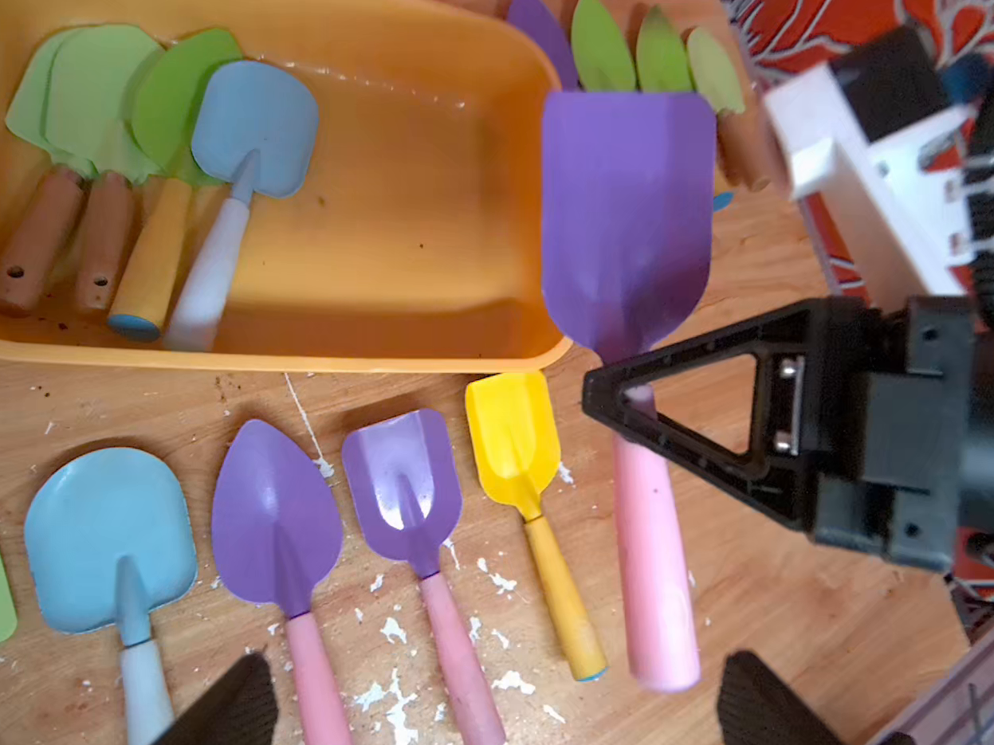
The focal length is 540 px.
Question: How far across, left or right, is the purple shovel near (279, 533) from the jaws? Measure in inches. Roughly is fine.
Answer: 5 inches to the left

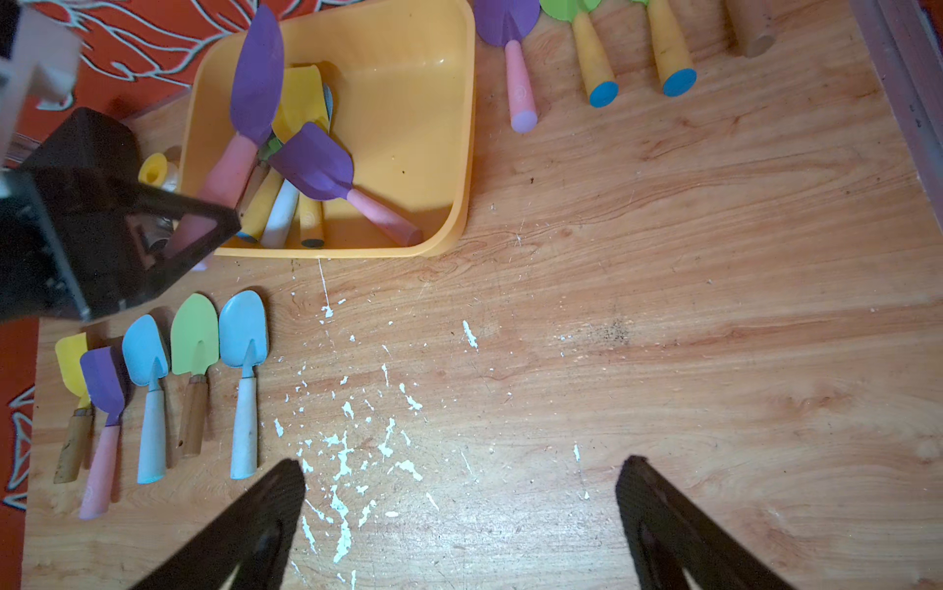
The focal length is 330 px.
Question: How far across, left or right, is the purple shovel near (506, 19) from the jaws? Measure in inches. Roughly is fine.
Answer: 2 inches to the right

